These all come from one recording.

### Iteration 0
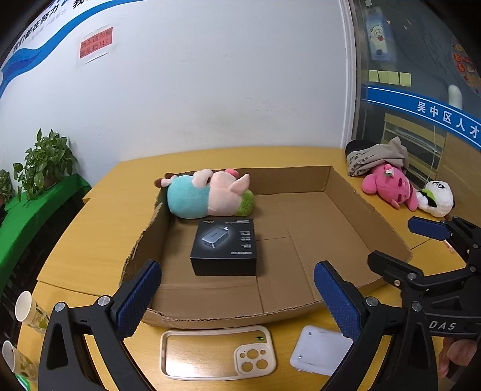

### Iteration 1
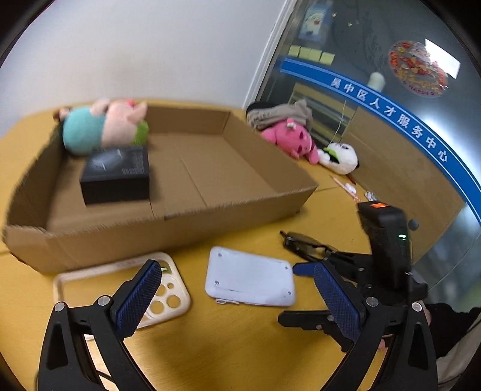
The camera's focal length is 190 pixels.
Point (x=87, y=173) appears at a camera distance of 17.9 centimeters.
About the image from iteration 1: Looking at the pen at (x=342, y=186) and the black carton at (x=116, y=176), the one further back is the pen.
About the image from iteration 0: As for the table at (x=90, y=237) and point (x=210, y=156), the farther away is point (x=210, y=156).
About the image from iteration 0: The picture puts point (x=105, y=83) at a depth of 60.3 centimeters.
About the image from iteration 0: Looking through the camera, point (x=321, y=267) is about 10.1 centimeters away.
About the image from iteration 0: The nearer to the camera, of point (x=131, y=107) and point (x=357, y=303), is point (x=357, y=303).
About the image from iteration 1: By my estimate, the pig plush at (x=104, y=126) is 24.5 centimeters from the camera.
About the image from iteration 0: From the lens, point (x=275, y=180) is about 48.2 centimeters away.
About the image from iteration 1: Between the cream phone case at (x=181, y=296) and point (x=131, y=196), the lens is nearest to the cream phone case at (x=181, y=296).
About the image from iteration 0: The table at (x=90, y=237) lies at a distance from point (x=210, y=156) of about 60.3 centimeters.
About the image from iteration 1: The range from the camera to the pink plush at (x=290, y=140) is 58.0 centimeters.
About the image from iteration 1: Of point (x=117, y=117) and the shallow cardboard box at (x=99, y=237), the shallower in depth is the shallow cardboard box at (x=99, y=237).
